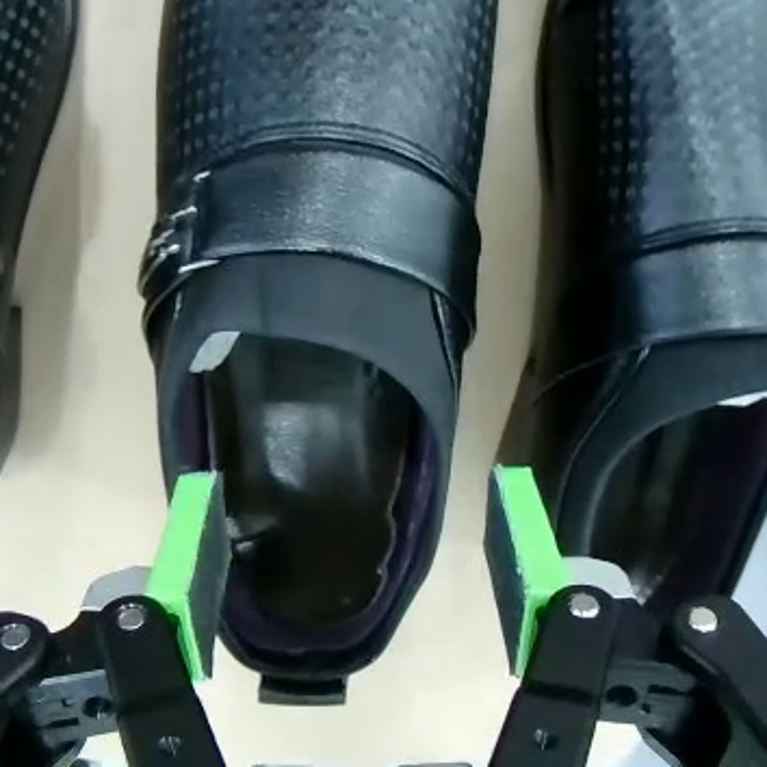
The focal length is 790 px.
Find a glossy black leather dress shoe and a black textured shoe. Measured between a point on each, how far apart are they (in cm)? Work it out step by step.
Glossy black leather dress shoe: at (326, 57), depth ≈ 16.5 cm
Black textured shoe: at (677, 380), depth ≈ 16.5 cm
Offset across the image ≈ 10.5 cm
Depth offset = 16.5 - 16.5 = 0.0 cm
Distance = √(offset across the image² + depth offset²) = √(10.5² + 0.0²) = 10.5 cm
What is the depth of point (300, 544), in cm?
22.5
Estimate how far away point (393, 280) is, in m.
0.152
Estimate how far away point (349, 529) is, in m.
0.220
